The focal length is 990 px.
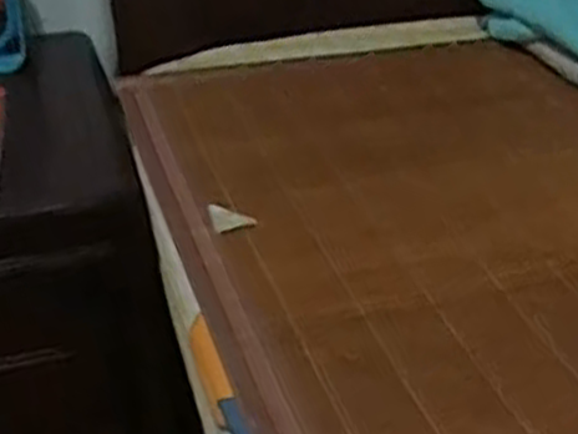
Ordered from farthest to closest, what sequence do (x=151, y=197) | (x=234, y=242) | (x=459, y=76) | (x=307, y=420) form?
(x=459, y=76)
(x=151, y=197)
(x=234, y=242)
(x=307, y=420)

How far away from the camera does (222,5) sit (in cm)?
107.7

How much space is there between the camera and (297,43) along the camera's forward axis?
1.047m

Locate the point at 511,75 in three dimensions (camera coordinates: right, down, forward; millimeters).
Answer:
(231, -147, 1019)

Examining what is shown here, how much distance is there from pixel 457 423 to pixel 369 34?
1.908 ft

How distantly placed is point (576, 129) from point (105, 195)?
429 mm

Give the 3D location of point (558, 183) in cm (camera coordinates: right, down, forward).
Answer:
(22.7, -2.8, 82.5)

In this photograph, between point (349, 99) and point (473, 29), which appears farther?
point (473, 29)

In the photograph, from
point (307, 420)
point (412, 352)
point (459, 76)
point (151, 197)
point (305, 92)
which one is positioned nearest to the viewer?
point (307, 420)

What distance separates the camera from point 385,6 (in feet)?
3.921

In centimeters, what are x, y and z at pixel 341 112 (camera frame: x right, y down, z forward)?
(4.8, -9.5, 90.0)

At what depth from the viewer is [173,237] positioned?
2.430 feet

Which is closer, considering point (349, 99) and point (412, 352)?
point (412, 352)

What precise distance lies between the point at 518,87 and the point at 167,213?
42.3cm

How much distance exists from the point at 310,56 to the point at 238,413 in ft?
1.702

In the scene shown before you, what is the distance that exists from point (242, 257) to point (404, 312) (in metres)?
0.128

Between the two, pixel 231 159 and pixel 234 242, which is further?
pixel 231 159

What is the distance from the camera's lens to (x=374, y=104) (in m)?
0.934

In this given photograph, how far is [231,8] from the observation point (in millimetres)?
1079

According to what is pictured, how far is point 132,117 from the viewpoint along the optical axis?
911mm

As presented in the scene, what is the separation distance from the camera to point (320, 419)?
567 mm

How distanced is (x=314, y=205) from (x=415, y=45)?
357 millimetres

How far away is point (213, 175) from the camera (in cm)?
82.0
